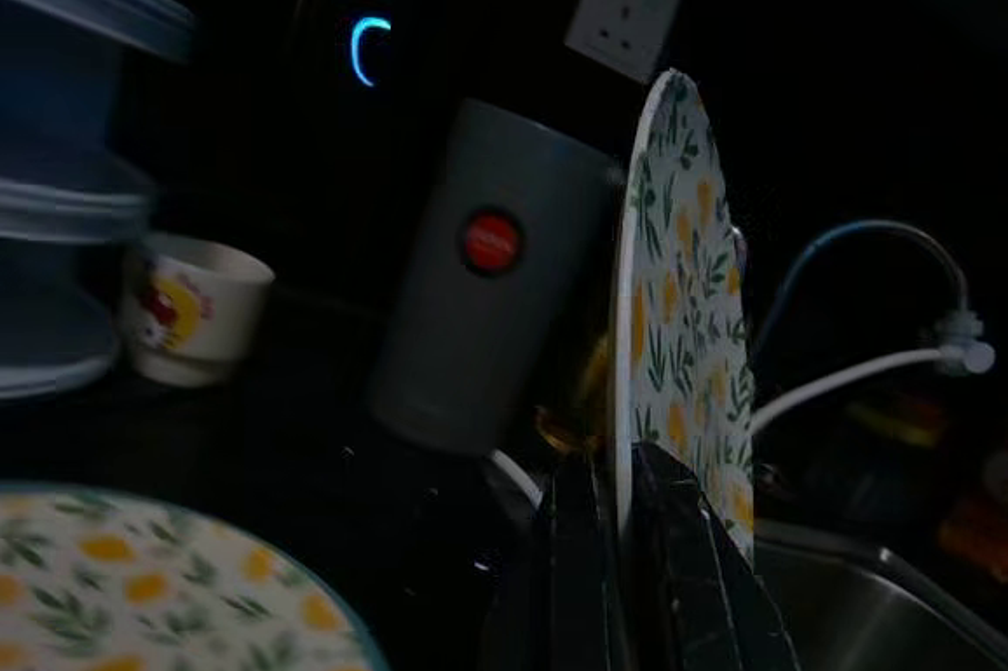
Is the red label or the small cup bigger in real life?
=> small cup
Which direction, right or left, gets the red label over to the basin at 865,642?
=> right
Looking at the red label, would the basin at 865,642 have to come closer to the camera or go farther from it to end up there?
=> closer
